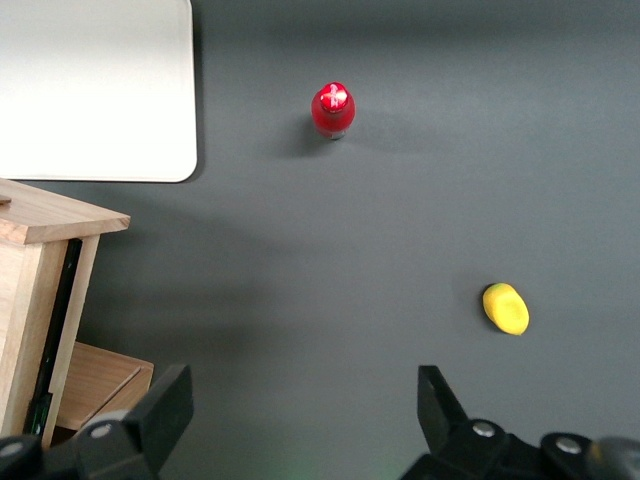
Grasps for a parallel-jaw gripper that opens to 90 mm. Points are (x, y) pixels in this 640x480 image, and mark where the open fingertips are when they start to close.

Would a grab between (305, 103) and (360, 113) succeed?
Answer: Yes

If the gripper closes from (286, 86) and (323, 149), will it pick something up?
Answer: No

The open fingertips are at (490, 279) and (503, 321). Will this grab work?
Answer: No

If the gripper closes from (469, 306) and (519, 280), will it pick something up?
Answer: Yes

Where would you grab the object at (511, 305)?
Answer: [[488, 329], [515, 278]]

